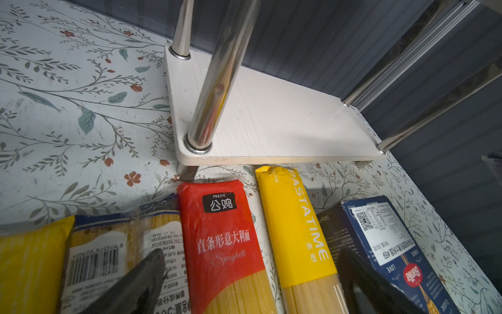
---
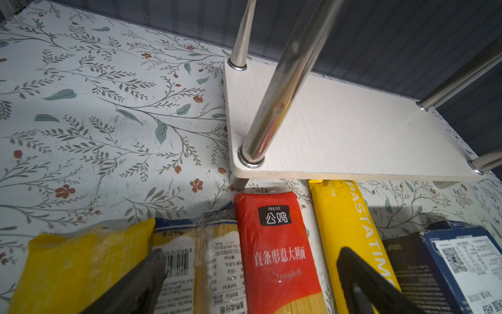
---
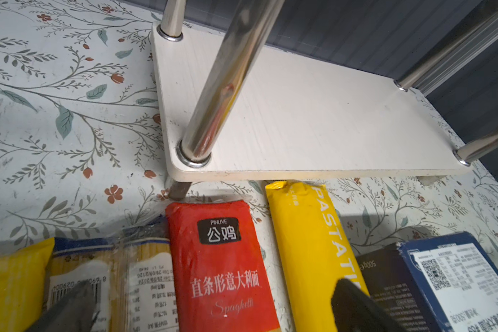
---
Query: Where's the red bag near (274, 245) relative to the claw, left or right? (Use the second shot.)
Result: With the gripper as reference, the red bag near (274, 245) sits to the right.
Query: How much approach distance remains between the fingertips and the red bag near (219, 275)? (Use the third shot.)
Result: Projected onto the approach axis, the distance from the fingertips to the red bag near (219, 275) comes to 69 millimeters.
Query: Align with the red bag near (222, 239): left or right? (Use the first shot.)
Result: Measured against the claw, the red bag near (222, 239) lies left.
